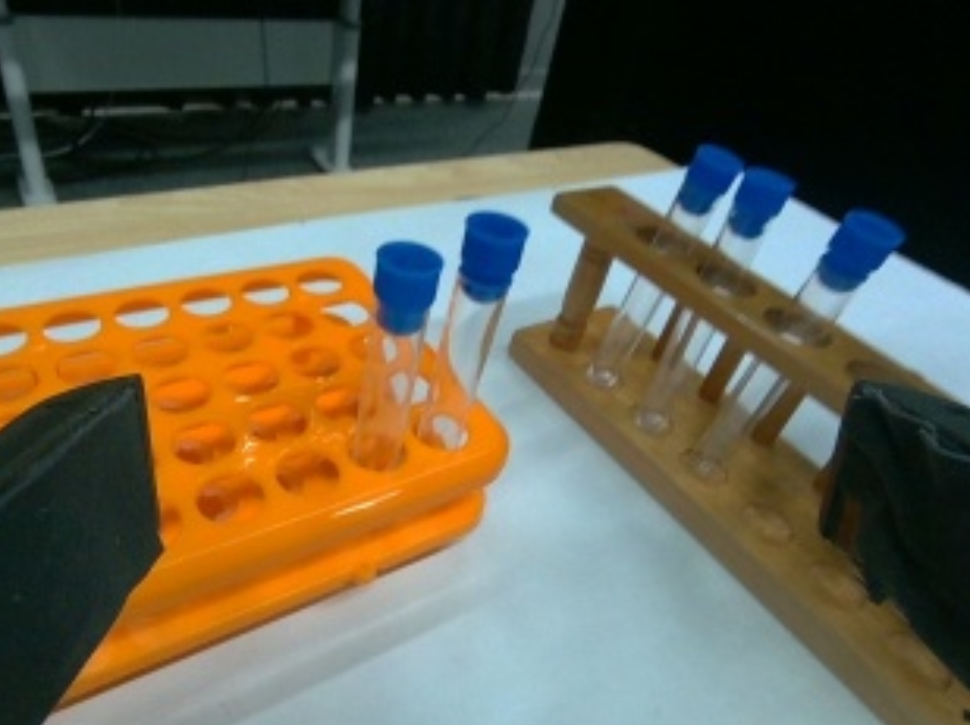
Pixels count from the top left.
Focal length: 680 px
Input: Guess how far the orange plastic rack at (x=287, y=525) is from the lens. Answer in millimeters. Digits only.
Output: 179
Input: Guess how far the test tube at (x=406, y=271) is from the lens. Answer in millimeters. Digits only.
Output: 160
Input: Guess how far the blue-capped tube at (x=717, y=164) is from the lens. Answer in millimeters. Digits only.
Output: 230
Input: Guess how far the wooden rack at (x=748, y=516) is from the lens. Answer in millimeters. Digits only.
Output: 254
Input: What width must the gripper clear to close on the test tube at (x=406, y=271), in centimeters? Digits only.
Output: 1.4
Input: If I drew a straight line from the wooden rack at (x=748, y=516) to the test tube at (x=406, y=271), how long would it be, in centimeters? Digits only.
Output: 17.4
